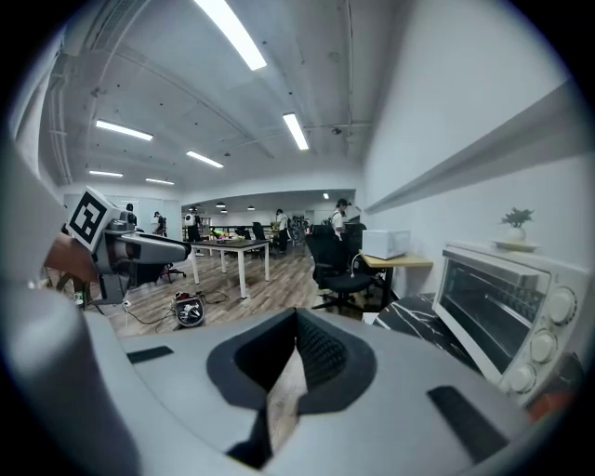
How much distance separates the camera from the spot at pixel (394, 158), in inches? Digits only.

57.7

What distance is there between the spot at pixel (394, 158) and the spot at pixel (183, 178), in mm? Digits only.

7820

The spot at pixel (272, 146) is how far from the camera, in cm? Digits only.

368.8

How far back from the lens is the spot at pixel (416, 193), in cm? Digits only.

125.2

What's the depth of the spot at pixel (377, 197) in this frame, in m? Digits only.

2.349

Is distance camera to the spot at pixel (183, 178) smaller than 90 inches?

no

